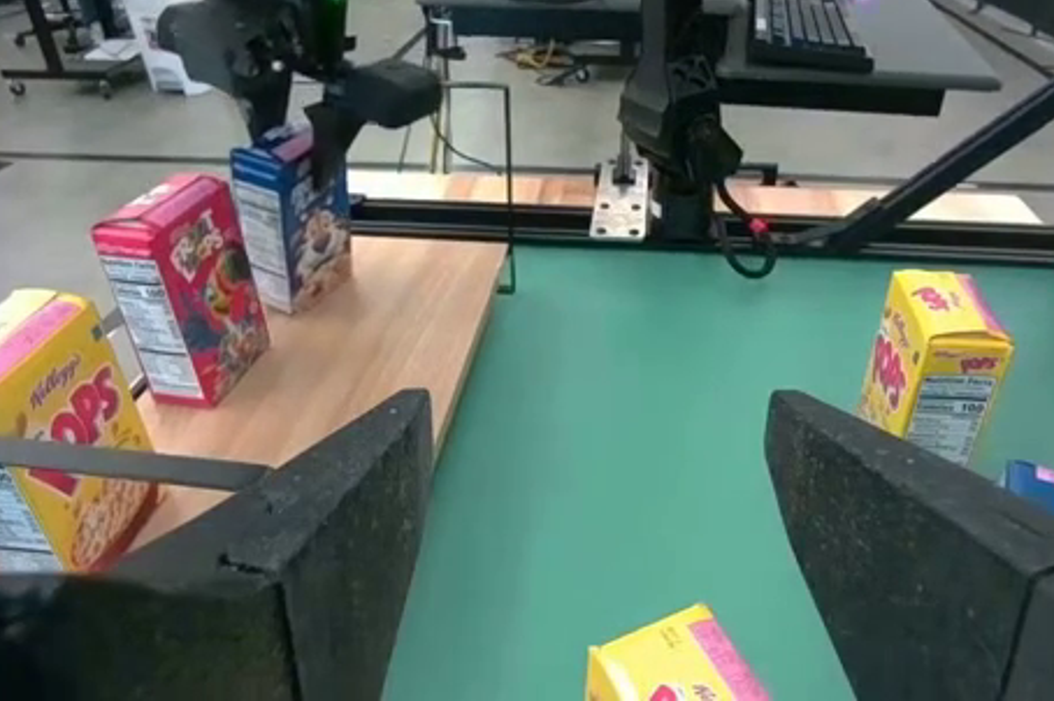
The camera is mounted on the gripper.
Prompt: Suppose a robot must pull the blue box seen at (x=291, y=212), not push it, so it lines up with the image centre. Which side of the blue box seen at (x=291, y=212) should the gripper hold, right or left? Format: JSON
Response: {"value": "right"}

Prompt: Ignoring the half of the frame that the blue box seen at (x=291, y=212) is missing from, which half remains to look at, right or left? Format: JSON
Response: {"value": "left"}

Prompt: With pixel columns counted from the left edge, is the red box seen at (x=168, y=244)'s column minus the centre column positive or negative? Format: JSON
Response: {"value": "negative"}

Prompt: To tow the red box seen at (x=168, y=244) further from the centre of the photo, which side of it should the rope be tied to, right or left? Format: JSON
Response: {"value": "left"}

